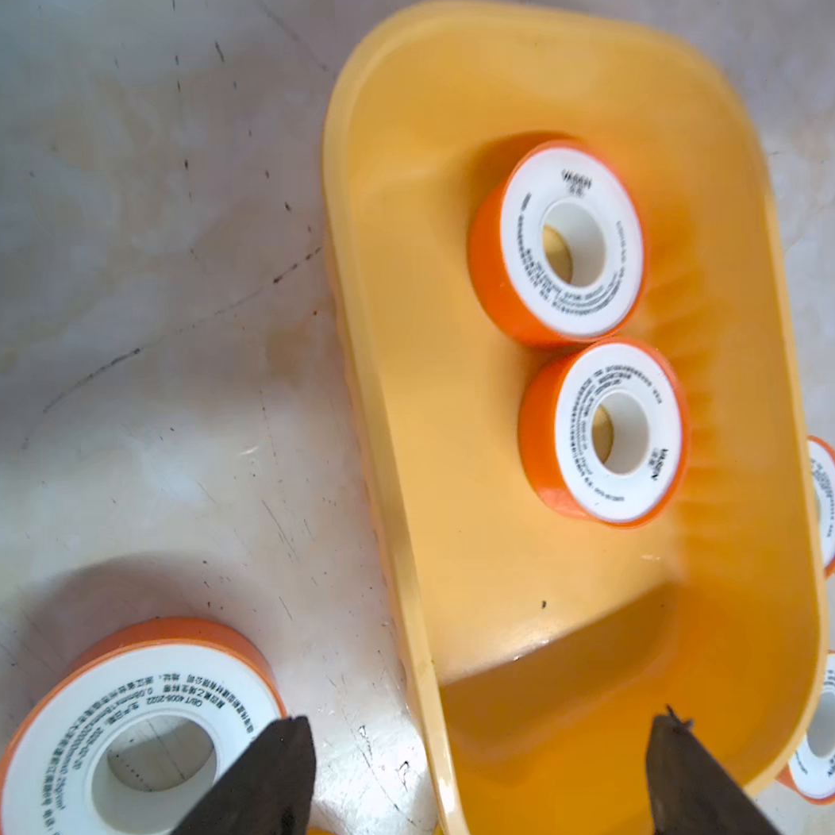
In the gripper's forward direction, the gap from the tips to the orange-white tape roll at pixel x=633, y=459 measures 0.131 metres.
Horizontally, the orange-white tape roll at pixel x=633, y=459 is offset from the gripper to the right.
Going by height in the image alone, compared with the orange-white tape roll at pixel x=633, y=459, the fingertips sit lower.
